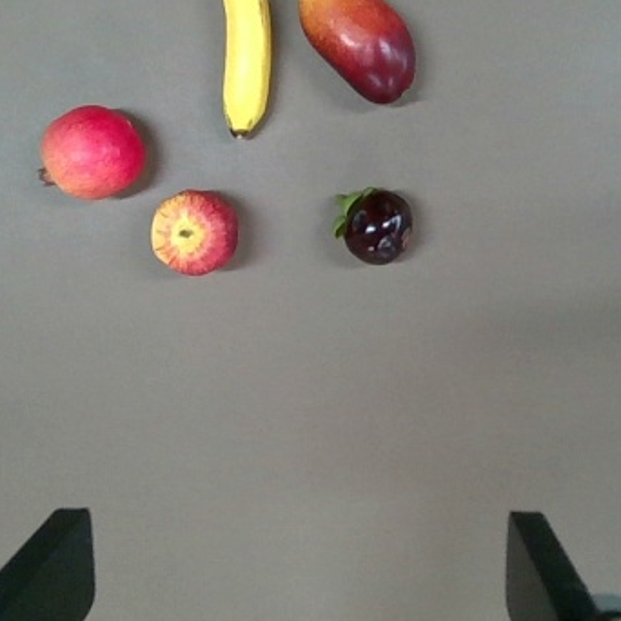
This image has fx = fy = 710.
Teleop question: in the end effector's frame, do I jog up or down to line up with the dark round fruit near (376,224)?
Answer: Up
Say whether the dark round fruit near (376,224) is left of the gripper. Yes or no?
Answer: No
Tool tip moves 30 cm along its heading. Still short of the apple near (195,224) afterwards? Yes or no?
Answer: Yes
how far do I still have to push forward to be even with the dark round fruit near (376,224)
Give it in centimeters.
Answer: 40.7 cm
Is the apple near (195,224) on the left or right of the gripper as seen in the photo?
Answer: Left
